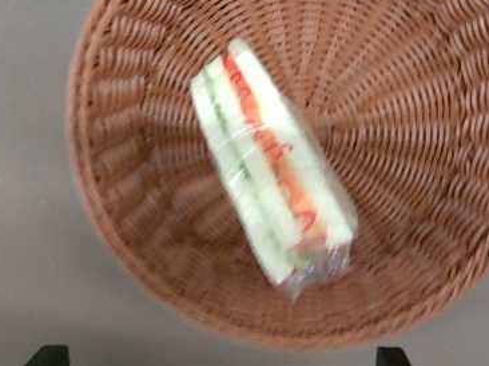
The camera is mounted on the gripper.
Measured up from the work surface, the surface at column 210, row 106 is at 5.4 cm.
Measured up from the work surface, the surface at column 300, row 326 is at 4.6 cm.
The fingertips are 22.4 cm off the work surface.
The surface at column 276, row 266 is 12.6 cm above the work surface.
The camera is 36.6 cm above the work surface.
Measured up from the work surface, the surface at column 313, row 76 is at 1.8 cm.
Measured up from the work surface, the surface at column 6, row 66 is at 0.0 cm.
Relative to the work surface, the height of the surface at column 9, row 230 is 0.0 cm.
